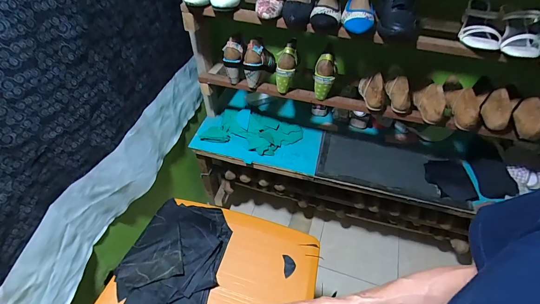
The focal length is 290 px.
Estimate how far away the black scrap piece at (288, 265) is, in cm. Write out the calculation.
Edge pixels: (285, 254), (287, 277)
Actual span across the line of sight ≈ 5.9 cm
Apparent span = √((287 - 285)² + (277 - 254)²) = 23 px
Distance = focal length × actual span / apparent span = 290 × 5.9 / 23 = 74.4 cm
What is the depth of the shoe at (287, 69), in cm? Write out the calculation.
Edge pixels: (291, 38), (282, 94)
Actual span across the line of sight ≈ 18.3 cm
Apparent span = √((291 - 282)² + (94 - 38)²) = 57 px
Distance = focal length × actual span / apparent span = 290 × 18.3 / 57 = 93.1 cm
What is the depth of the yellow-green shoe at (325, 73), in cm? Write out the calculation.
Edge pixels: (328, 52), (320, 100)
Actual span across the line of sight ≈ 15.3 cm
Apparent span = √((328 - 320)² + (100 - 52)²) = 49 px
Distance = focal length × actual span / apparent span = 290 × 15.3 / 49 = 90.6 cm
